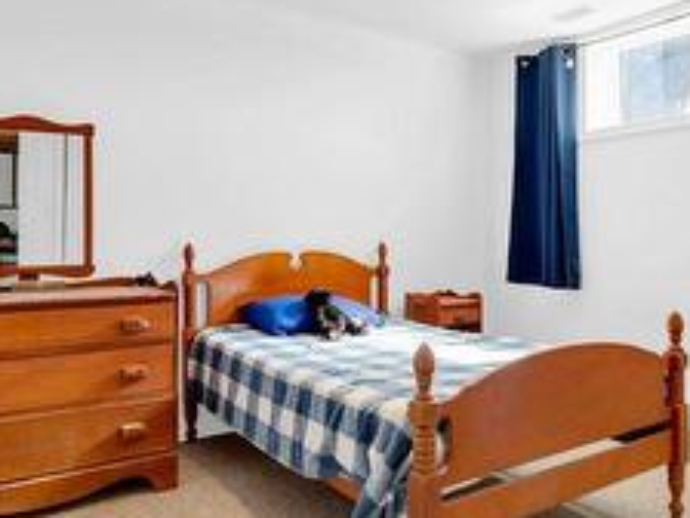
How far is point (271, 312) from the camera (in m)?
3.665
